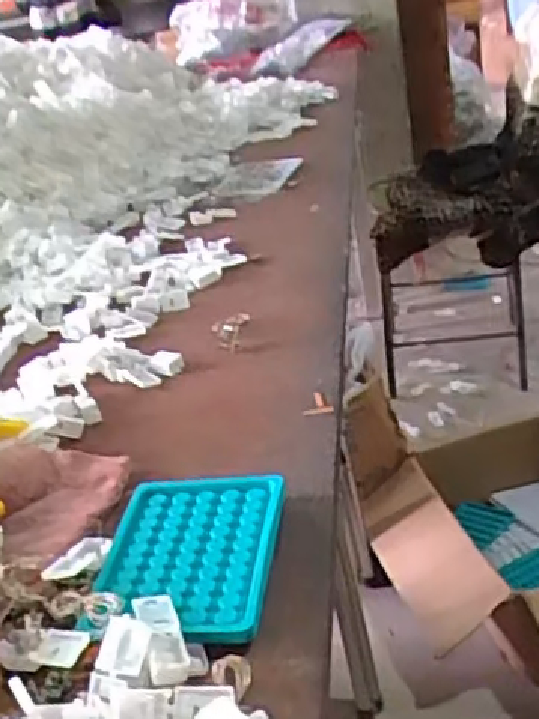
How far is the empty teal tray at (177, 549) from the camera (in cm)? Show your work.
Edge pixels: (98, 572), (270, 572)
Real size ≈ 9.8 cm
Apparent size = 270 − 98 = 172 px
Focal length ≈ 900 px
Depth = focal length × real size / apparent size = 900 × 9.8 / 172 = 51.3 cm
